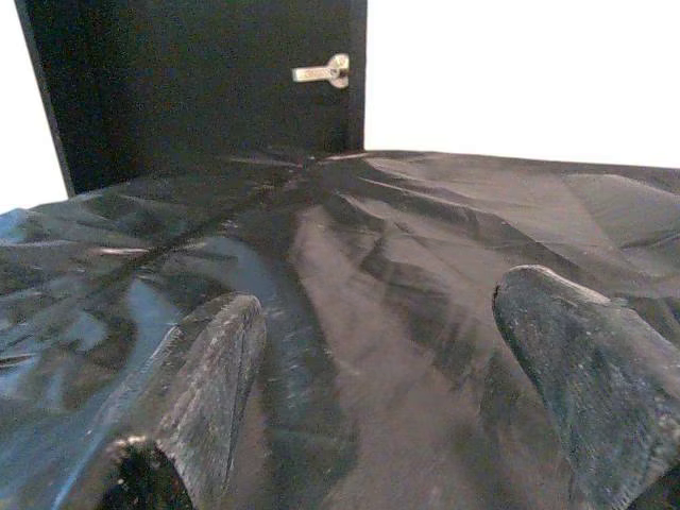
i need the depth for the silver handle
[cm] Tell me briefly. Write "absent" for anything that's not in the picture.
It's about 83.5 centimetres away.
Let me know the depth of point (401,477). [cm] Tell me briefly.
13.9 centimetres.
